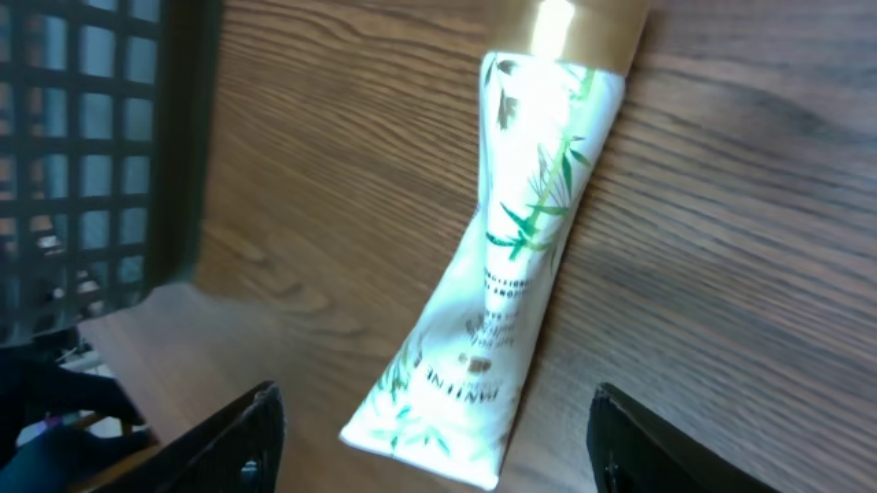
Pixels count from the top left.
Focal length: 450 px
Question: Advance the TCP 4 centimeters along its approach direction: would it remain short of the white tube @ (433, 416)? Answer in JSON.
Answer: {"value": true}

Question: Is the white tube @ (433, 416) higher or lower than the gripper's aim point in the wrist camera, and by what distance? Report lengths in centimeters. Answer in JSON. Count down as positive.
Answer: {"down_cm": 6.4}

